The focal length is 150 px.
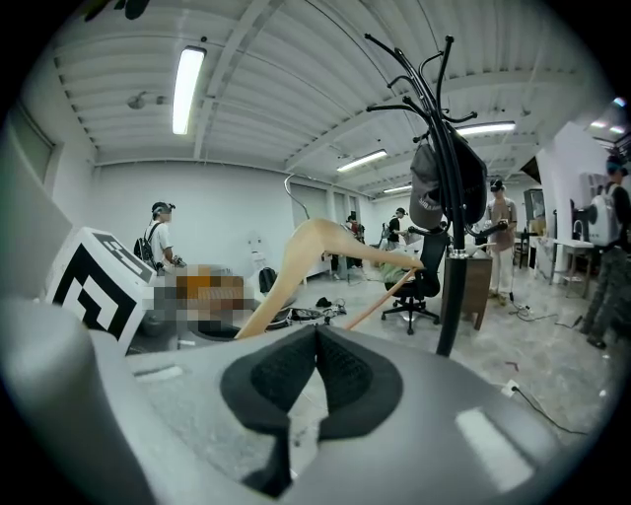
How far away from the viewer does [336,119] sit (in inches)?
79.91

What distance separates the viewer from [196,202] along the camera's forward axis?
227.4 centimetres

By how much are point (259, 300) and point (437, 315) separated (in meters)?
2.36

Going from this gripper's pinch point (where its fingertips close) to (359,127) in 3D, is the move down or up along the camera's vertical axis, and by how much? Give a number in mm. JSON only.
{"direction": "up", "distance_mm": 2062}

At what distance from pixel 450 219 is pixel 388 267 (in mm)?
1518

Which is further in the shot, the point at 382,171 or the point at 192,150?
the point at 382,171

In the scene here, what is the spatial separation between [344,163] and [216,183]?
10.290 ft

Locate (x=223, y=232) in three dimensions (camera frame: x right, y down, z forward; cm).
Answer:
(-181.3, -38.4, 261.1)

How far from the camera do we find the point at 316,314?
182.6 cm

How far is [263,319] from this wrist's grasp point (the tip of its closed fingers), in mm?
61

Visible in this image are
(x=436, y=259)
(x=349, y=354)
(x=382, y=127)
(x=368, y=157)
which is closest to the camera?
(x=349, y=354)

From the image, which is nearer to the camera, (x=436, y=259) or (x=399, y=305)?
(x=436, y=259)

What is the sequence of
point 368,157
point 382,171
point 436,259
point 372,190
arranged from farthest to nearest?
1. point 372,190
2. point 382,171
3. point 368,157
4. point 436,259

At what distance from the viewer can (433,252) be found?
1.38m

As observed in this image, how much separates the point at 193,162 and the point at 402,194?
5.99 m

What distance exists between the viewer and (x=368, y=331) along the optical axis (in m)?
1.49

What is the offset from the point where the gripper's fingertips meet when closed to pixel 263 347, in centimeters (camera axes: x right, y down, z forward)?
(-2.1, -0.1, -3.7)

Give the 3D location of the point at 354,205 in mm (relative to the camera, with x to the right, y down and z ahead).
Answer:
(1388, -1698, 5224)

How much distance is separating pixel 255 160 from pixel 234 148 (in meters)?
0.55

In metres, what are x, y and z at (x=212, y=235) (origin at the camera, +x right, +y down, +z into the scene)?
(-1.974, -0.319, 2.484)

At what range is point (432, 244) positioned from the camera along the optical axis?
143.7cm

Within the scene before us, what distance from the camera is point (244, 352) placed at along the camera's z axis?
63mm

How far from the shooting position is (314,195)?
164.23 inches

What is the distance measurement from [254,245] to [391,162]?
3993 mm

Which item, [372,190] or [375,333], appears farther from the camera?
[372,190]

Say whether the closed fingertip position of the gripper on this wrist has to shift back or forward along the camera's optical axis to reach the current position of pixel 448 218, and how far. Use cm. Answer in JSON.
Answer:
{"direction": "forward", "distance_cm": 22.1}

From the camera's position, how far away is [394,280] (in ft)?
5.22
